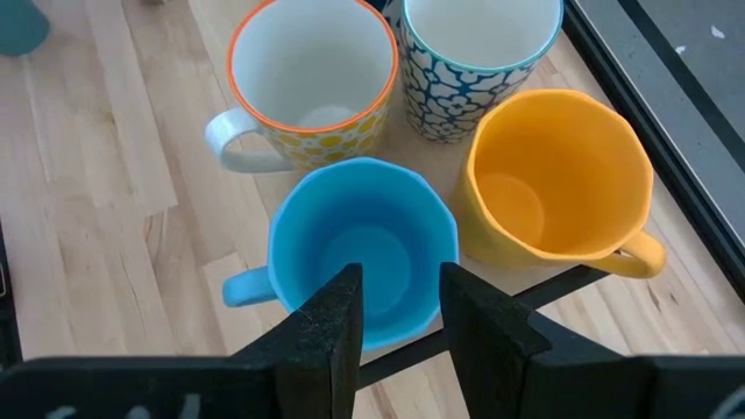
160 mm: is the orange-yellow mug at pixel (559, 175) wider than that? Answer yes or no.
no
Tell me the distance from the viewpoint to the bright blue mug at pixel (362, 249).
259 mm
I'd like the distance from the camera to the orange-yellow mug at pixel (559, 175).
238 mm
